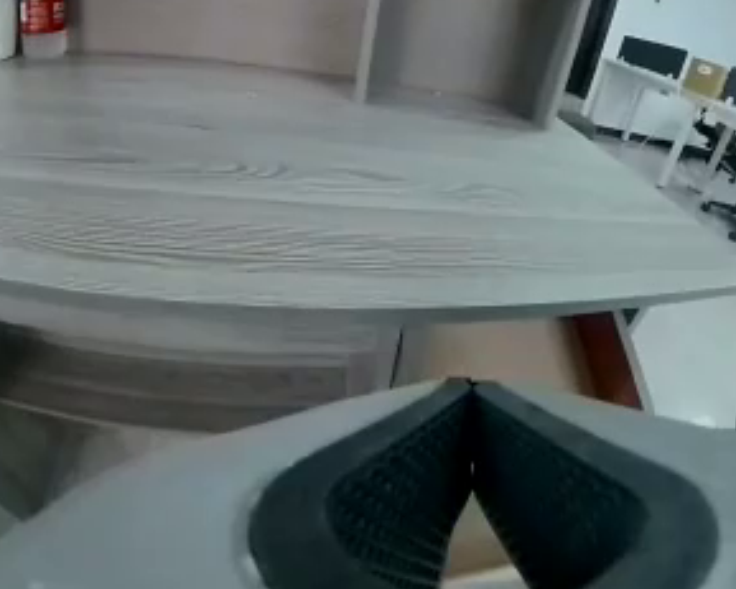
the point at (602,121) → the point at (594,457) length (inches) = 150
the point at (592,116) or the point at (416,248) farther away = point at (592,116)
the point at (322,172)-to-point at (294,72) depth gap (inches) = 8
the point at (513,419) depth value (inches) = 4
